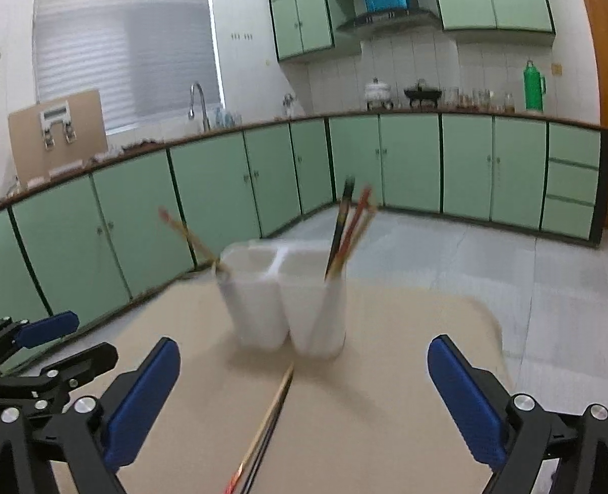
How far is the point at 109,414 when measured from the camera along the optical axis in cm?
6.2

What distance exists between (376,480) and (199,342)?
309mm

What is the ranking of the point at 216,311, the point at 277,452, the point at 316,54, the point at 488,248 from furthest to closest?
the point at 316,54, the point at 488,248, the point at 216,311, the point at 277,452

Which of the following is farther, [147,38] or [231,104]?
[231,104]

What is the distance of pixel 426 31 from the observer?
1.966 m

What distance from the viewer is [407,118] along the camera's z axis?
1942 millimetres

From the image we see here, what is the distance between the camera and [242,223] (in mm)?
1902

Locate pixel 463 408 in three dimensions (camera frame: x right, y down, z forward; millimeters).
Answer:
(49, 49, 76)

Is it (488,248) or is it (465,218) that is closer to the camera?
(488,248)

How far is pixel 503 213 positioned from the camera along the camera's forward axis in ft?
5.715

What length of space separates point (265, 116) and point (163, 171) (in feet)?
4.648

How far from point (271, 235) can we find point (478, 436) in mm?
2105

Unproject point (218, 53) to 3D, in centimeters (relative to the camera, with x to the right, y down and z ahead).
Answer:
(-68.7, -155.2, 206.5)

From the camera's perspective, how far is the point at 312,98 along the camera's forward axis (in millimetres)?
2982

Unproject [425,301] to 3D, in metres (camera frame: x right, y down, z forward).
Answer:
(0.182, 0.081, 0.433)

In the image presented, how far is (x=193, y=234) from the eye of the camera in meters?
1.663

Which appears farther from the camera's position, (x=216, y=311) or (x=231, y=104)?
(x=231, y=104)

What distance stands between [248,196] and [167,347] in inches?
73.23

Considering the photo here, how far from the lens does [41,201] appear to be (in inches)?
39.20

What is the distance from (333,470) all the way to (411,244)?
1703mm

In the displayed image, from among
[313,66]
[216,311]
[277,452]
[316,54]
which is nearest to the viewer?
[277,452]

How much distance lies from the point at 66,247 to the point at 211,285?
1.089 metres

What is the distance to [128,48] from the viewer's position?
1532 millimetres
